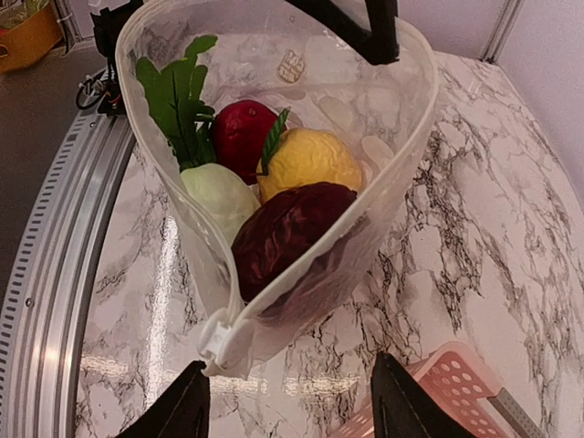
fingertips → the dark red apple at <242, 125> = 17 centimetres
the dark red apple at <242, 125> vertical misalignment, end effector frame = 5 centimetres up
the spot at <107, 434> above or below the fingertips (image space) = below
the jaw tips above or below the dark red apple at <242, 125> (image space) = below
